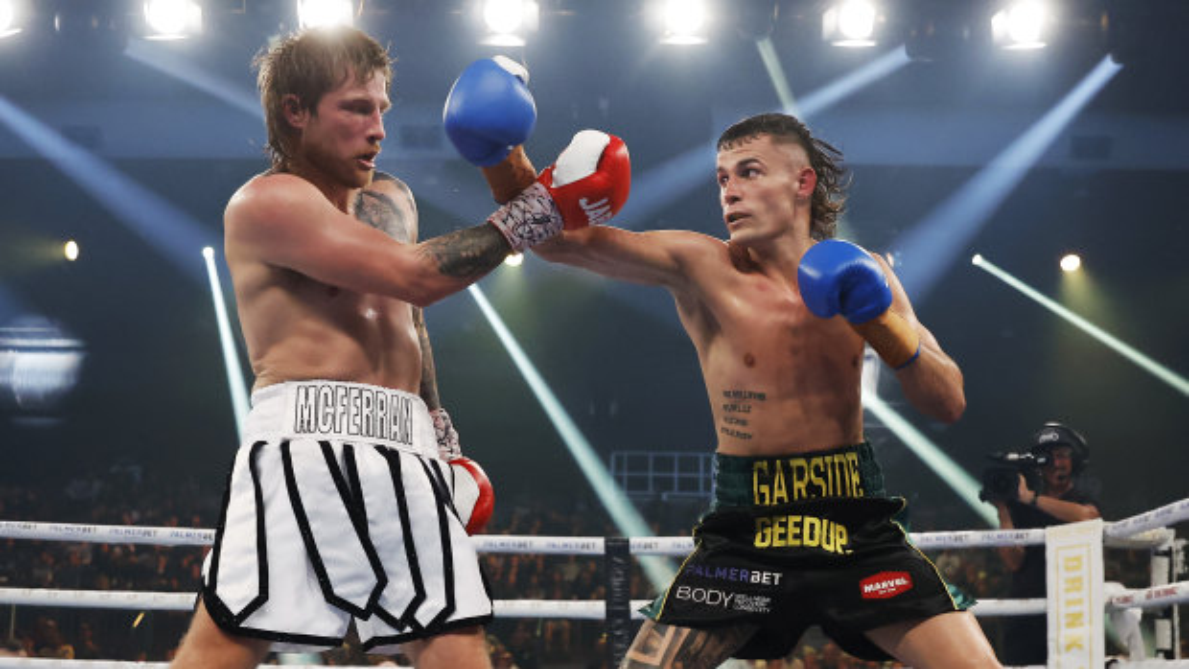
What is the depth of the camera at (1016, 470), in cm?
440.6
